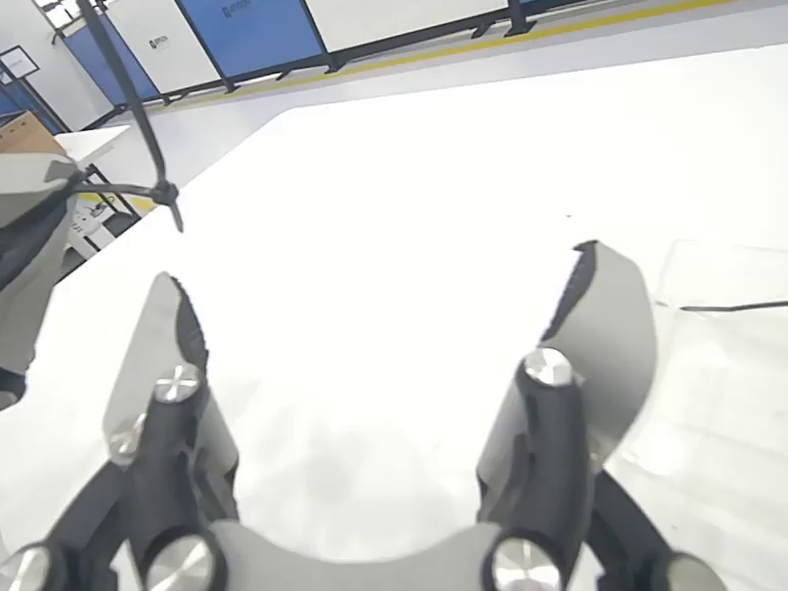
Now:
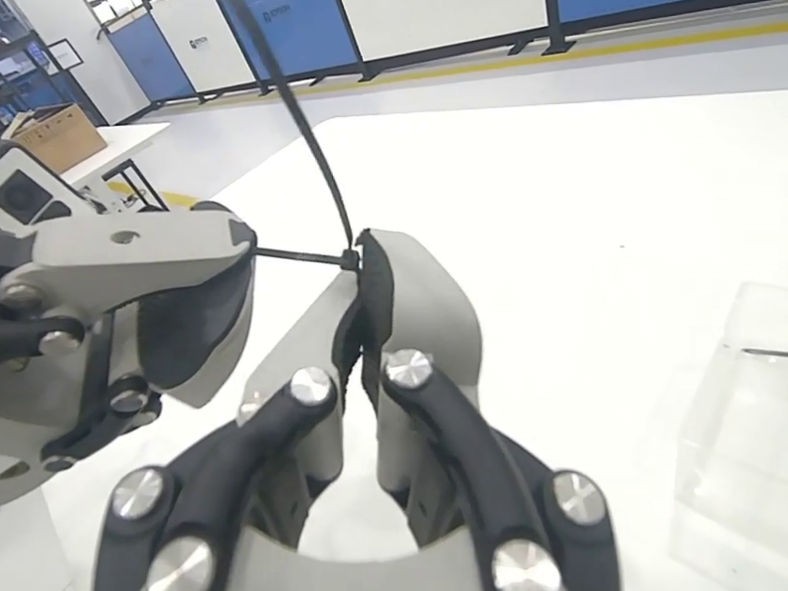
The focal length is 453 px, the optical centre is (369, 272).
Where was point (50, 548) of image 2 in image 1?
hidden
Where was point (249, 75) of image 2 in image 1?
[214, 73]
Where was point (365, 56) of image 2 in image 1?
[329, 47]
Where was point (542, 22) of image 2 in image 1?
[502, 3]
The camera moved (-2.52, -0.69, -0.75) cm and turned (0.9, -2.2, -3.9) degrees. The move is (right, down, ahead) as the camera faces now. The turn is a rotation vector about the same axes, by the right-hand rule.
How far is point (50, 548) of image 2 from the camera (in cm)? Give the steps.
Match in image 1: hidden, so can't triangulate
Depth by eye ≈ 118.7 cm
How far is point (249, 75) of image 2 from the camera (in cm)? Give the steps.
Match in image 1: (214, 73)
Lens distortion: small
Without the rotation = (214, 73) rotated by (-0.9, 2.2, 3.9) degrees = (247, 74)
Disparity in x = 247 - 249 = -2 px, too small to triangulate
Depth by eye ≈ 371.8 cm
